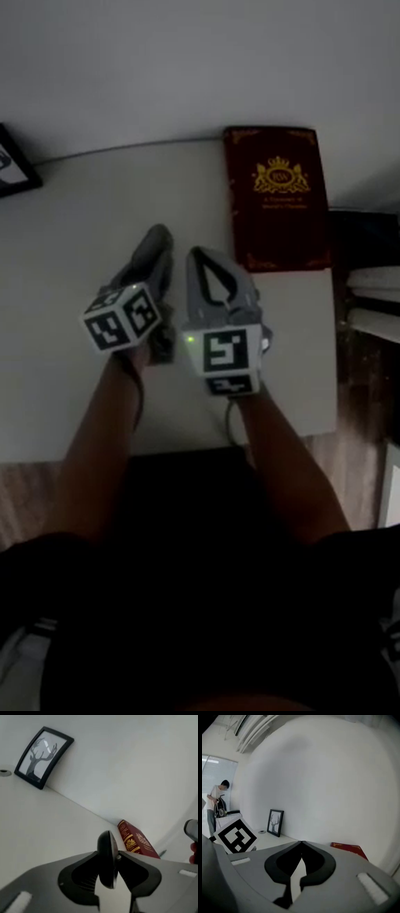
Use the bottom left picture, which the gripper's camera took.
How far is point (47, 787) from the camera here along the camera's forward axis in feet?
0.803

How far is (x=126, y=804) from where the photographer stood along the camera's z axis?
0.307 metres

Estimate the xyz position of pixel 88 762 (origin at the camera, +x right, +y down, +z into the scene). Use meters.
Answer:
(-0.040, -0.184, 0.224)

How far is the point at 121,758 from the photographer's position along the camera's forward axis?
22.0 cm

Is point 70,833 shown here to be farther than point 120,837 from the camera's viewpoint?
No

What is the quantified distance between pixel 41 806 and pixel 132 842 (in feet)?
0.995

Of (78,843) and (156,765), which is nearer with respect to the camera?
(78,843)

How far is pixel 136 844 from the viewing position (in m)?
0.209

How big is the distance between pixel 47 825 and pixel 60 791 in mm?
172

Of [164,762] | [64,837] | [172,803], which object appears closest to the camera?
[64,837]

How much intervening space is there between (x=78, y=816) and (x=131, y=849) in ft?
0.697

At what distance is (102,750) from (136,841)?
344mm

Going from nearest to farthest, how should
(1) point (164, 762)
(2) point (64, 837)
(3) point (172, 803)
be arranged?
1. (2) point (64, 837)
2. (1) point (164, 762)
3. (3) point (172, 803)

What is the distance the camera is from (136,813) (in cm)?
33.2

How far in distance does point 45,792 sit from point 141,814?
440 millimetres

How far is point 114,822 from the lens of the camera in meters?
0.348

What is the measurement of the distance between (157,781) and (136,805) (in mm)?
160

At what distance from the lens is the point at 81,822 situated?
8.70 inches

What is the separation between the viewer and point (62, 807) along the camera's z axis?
0.223 metres

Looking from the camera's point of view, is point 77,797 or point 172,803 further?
point 172,803

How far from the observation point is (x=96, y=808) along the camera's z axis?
30.8 cm

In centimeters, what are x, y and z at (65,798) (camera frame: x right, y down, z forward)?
(-13.3, -6.2, 26.9)

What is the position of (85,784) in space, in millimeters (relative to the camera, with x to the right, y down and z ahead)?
(-52, -113, 260)
